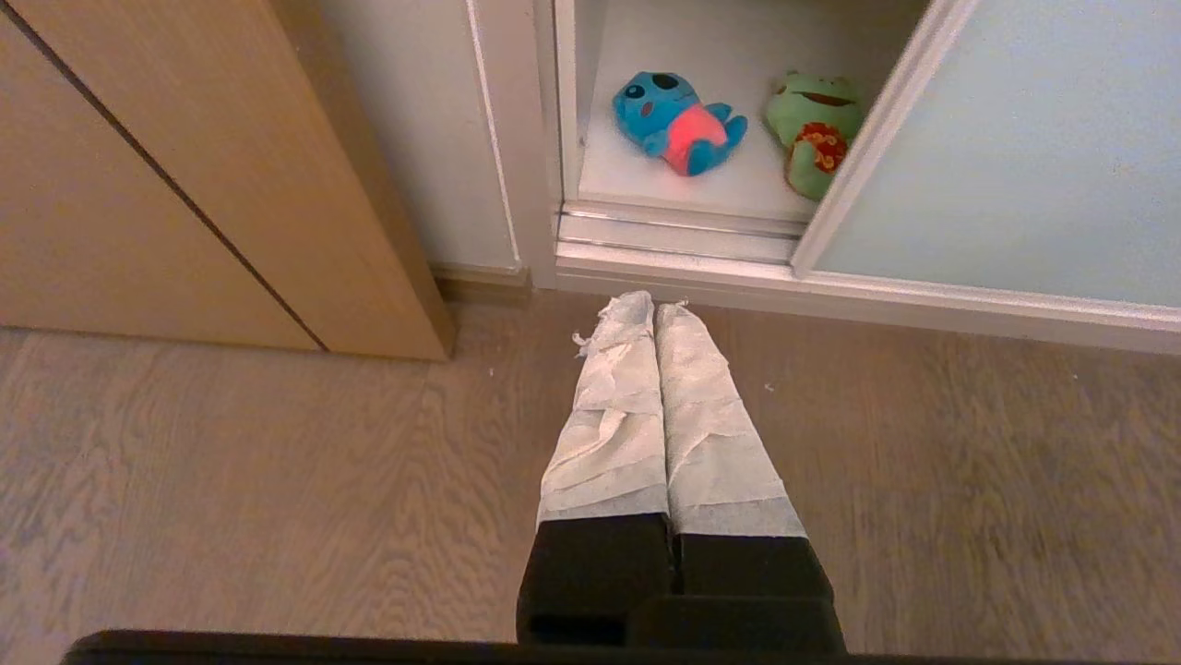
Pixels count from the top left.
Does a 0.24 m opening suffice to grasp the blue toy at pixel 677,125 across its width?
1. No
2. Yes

2.

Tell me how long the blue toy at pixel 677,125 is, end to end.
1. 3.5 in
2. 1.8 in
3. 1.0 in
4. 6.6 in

4.

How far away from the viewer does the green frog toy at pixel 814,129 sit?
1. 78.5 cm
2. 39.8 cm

1.

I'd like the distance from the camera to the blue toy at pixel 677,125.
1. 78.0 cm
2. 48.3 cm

1.

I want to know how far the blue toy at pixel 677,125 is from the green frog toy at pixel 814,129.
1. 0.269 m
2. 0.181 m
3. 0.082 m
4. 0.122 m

2.

